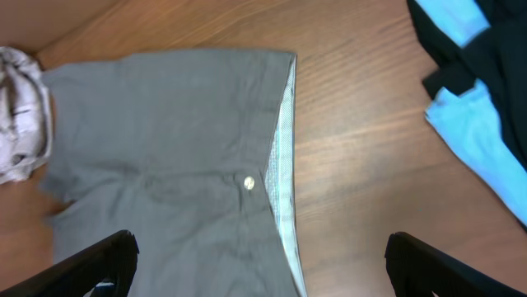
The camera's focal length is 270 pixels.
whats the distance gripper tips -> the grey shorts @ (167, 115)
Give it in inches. 16.4 inches
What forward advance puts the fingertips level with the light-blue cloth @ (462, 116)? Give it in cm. 21.6 centimeters
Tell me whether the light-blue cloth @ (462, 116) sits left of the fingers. No
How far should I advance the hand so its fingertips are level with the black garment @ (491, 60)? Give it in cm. 22.6 centimeters
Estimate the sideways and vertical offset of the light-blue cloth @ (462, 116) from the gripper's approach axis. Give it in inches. 8.9 inches right and 0.8 inches down
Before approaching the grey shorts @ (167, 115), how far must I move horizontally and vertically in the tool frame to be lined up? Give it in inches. 6.6 inches left and 2.8 inches down
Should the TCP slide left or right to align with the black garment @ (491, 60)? Right
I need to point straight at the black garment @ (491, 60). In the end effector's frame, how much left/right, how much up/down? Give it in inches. 9.6 inches right and 1.5 inches up
